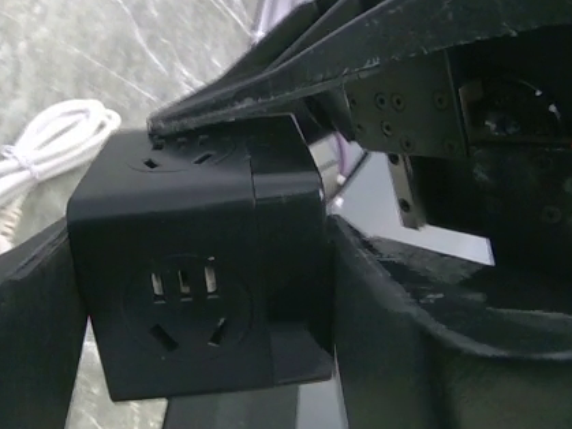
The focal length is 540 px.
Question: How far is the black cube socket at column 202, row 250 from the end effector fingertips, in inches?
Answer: 1.1 inches

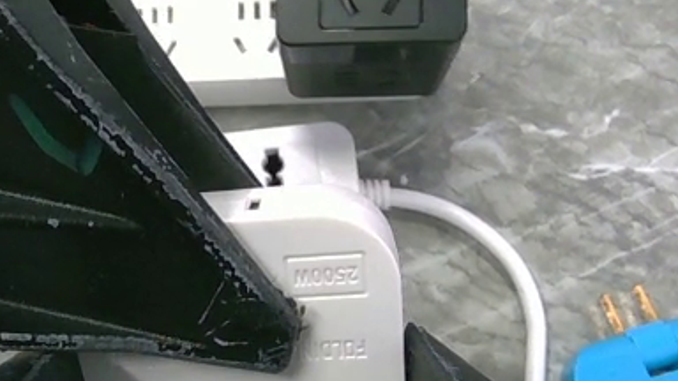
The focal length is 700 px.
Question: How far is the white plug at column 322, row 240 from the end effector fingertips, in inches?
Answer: 1.5 inches

